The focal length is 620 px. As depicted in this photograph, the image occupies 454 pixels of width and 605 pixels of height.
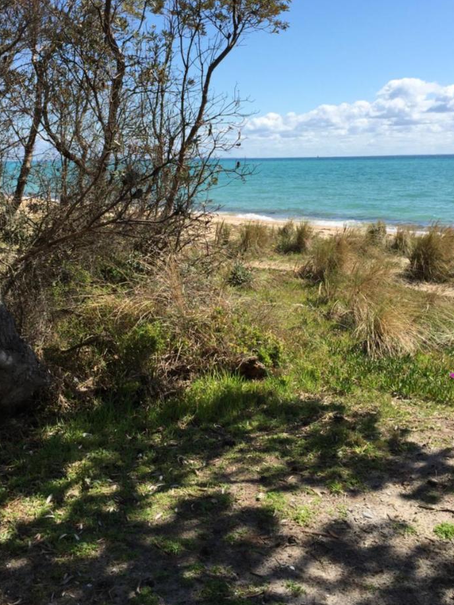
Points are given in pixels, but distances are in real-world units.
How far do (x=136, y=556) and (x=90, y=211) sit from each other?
3.35 metres

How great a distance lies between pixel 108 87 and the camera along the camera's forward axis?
6.26 m

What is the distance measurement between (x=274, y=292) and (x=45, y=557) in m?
6.35

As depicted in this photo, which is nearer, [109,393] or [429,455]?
[429,455]

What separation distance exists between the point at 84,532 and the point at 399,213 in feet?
86.4

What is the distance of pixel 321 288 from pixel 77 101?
4.89m

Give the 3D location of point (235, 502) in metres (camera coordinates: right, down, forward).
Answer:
(0.05, 1.21, 3.83)

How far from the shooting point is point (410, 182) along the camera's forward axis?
5114 centimetres

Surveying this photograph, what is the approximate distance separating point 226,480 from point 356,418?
1426 millimetres

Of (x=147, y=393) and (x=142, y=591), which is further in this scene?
(x=147, y=393)

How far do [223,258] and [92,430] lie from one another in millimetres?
3492

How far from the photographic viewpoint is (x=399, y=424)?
4968mm

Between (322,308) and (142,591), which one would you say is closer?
(142,591)

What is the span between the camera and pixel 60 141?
19.2 ft

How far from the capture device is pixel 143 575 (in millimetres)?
3153

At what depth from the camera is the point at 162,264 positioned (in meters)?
6.45

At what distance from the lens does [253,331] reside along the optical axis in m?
6.12

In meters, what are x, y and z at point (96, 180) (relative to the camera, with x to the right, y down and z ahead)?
(-1.20, -1.12, 5.55)

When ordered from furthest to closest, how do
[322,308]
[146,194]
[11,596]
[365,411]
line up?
[322,308]
[146,194]
[365,411]
[11,596]

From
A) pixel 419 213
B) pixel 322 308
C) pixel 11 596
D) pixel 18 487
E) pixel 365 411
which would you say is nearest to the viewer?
pixel 11 596

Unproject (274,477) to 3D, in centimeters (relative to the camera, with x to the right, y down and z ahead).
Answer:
(31, 115, 414)

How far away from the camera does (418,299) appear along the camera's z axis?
8693 mm

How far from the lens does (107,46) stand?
20.4ft
